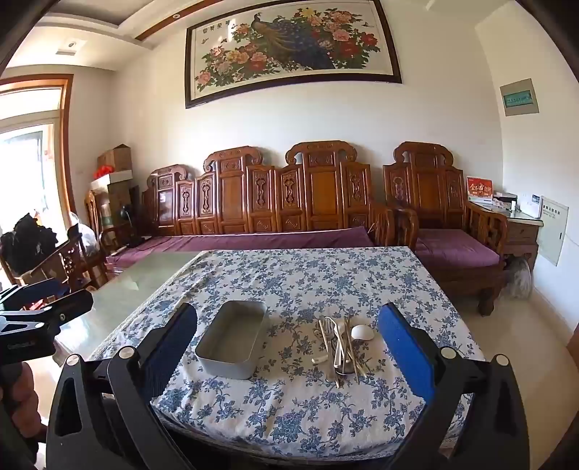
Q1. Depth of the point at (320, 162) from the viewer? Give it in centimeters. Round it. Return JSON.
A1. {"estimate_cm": 154}

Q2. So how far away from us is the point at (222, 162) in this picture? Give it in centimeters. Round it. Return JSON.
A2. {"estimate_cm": 168}

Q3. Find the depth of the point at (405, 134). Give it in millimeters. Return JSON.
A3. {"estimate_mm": 1381}

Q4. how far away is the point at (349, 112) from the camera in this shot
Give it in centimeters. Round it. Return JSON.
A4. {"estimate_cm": 142}

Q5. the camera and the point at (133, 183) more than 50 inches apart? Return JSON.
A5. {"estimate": true}

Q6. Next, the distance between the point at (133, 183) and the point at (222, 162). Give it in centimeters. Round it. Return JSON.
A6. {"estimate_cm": 118}

